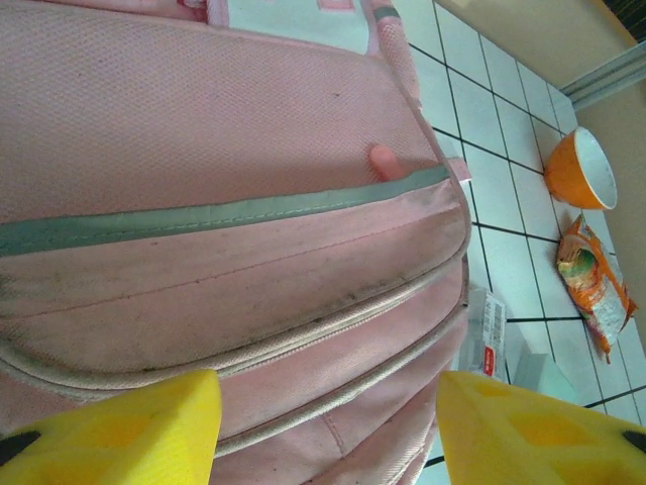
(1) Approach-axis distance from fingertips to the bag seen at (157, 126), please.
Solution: About 0.100 m, forward only.
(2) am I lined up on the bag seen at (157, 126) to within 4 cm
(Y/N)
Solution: N
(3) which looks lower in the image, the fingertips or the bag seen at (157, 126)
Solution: The fingertips are lower in the image.
